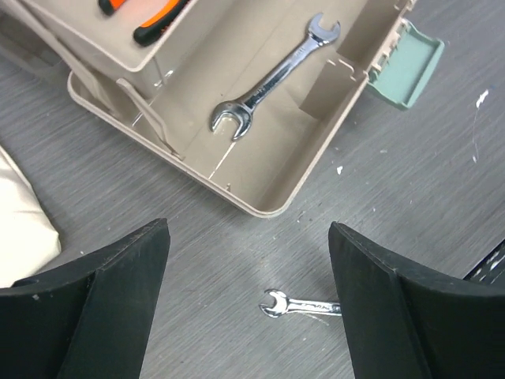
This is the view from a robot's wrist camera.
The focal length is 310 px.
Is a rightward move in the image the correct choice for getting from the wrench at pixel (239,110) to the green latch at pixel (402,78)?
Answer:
yes
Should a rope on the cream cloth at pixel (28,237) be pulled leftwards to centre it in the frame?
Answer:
no
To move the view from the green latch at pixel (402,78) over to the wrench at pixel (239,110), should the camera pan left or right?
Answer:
left
